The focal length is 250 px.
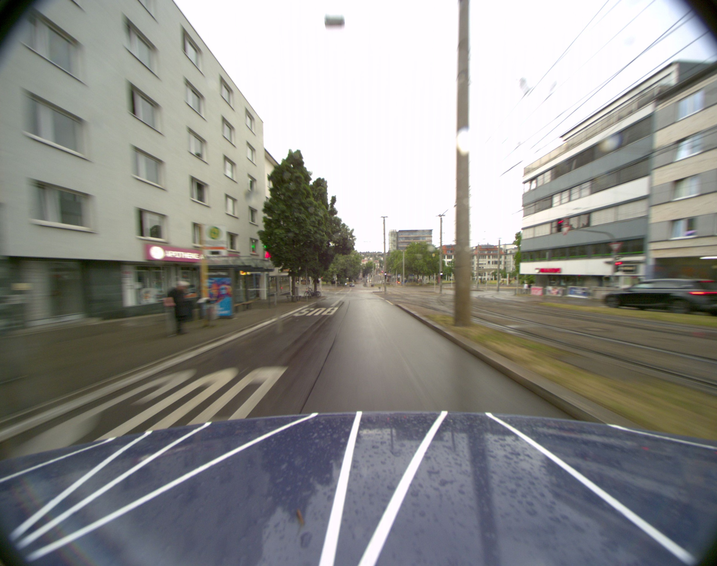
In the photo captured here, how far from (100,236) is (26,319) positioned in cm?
346

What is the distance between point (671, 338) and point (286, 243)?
760 inches

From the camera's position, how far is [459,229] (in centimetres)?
736

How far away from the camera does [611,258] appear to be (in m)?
22.4

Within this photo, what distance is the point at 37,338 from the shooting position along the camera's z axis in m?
7.61

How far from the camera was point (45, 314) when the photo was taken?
848 cm

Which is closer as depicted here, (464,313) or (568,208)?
(464,313)

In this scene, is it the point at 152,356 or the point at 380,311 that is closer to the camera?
the point at 152,356

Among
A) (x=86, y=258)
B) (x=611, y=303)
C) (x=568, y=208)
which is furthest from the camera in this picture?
(x=568, y=208)

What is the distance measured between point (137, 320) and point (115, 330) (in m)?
2.55

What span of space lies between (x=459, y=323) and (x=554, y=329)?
3.52 meters

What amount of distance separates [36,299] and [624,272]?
35463 mm

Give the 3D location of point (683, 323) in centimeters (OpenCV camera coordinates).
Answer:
(1118, 130, 869)

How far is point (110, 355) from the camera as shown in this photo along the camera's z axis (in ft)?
18.8

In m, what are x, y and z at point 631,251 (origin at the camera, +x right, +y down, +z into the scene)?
(22.54, -2.85, 20.90)

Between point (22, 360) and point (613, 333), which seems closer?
point (22, 360)

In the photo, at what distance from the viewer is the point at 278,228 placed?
61.2 feet

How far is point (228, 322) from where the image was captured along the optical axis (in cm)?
1019

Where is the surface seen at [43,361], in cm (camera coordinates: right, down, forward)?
(-674, 161, 537)

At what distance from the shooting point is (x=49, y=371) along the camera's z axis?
4.67 metres

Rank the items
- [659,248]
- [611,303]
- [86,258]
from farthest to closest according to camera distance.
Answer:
[659,248], [611,303], [86,258]

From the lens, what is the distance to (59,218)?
9478 millimetres

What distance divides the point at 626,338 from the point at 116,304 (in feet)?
59.0
